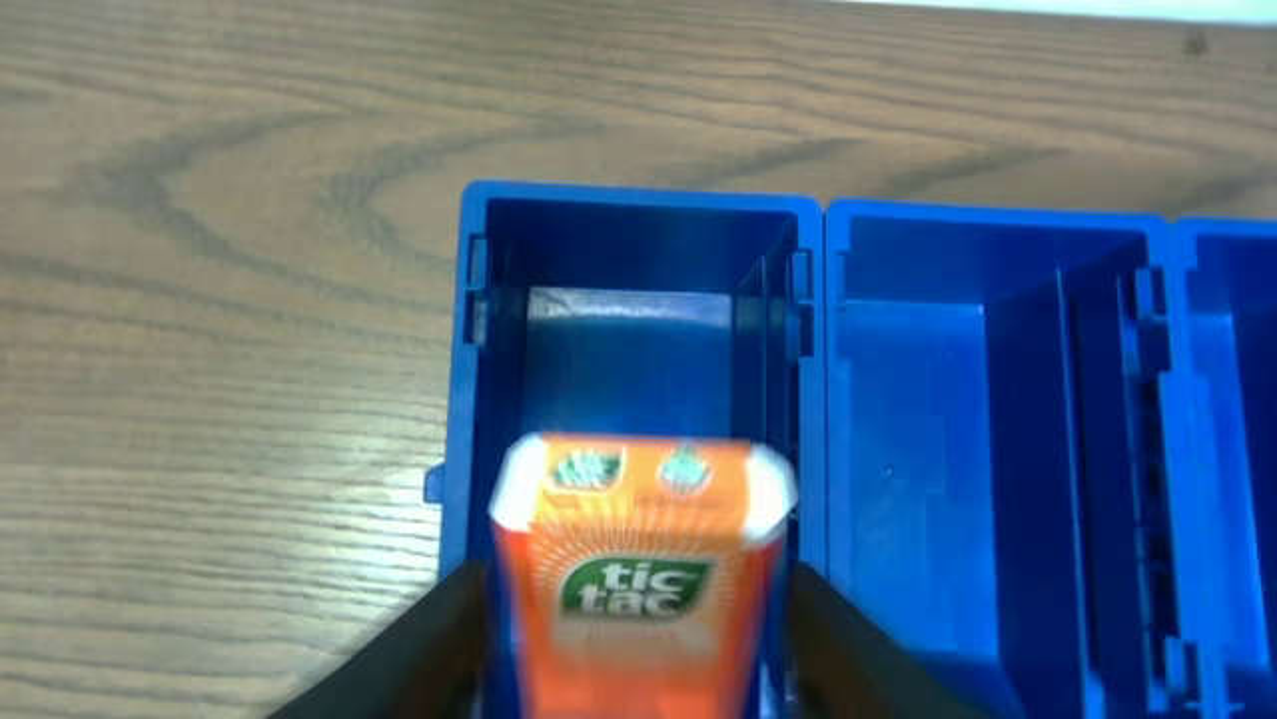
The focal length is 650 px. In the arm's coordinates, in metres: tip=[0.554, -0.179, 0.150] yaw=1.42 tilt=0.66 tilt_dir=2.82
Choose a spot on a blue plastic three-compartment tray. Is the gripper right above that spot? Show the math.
Blue plastic three-compartment tray: at (639, 196)
Spot straight below the gripper: (626, 600)
Offset right in the image ~ 0.007 m
Offset up in the image ~ 0.095 m
Image right, in the arm's axes = (cos(yaw), sin(yaw)) = (cos(1.42), sin(1.42)) = (0.150, 0.989)
Image up, in the arm's axes = (-sin(yaw), cos(yaw)) = (-0.989, 0.150)
Move = offset right * image right + offset up * image up = 0.007 * (0.150, 0.989) + 0.095 * (-0.989, 0.150) = (-0.093, 0.021) m
Goal = tip + move = (0.554, -0.179) + (-0.093, 0.021) = (0.461, -0.158) m
Length of the move = sqrt((-0.093)**2 + 0.021**2) = 0.095 m
Lined up (within 0.02 m)? 0.095 >= 0.02, so no
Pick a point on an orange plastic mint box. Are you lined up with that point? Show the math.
Orange plastic mint box: at (639, 570)
Spot straight below the gripper: (626, 600)
Offset right in the image ~ 0.000 m
Offset up in the image ~ 0.007 m
Image right, in the arm's axes = (cos(yaw), sin(yaw)) = (cos(1.42), sin(1.42)) = (0.150, 0.989)
Image up, in the arm's axes = (-sin(yaw), cos(yaw)) = (-0.989, 0.150)
Move = offset right * image right + offset up * image up = 0.000 * (0.150, 0.989) + 0.007 * (-0.989, 0.150) = (-0.007, 0.001) m
Goal = tip + move = (0.554, -0.179) + (-0.007, 0.001) = (0.547, -0.178) m
Length of the move = sqrt((-0.007)**2 + 0.001**2) = 0.007 m
Lined up (within 0.02 m)? 0.007 < 0.02, so yes
